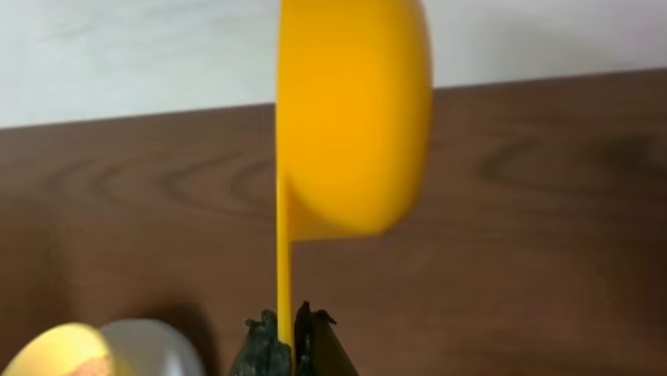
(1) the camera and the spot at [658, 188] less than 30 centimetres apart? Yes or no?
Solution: No.
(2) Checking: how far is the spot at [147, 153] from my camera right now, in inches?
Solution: 22.7 inches.
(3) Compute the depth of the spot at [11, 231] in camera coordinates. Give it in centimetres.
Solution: 58.8 centimetres.
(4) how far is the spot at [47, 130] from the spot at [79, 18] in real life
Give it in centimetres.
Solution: 27.9 centimetres.
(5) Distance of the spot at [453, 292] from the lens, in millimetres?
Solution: 371 millimetres.
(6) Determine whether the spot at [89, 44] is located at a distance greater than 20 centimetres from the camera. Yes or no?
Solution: Yes.
